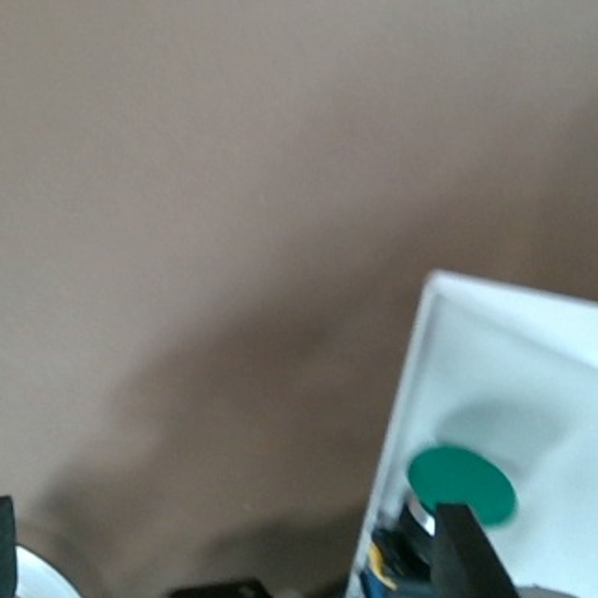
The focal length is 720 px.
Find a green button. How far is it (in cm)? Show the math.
Position in the image: (448, 474)
Edge pixels: (408, 469), (514, 498)
Apparent size = √((514 - 408)² + (498 - 469)²) = 110 px
Real size ≈ 3.6 cm
Depth = focal length · real size / apparent size = 720 · 3.6 / 110 = 23.6 cm
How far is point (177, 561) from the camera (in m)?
0.433
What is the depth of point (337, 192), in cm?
33.5
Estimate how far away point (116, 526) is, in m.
0.433
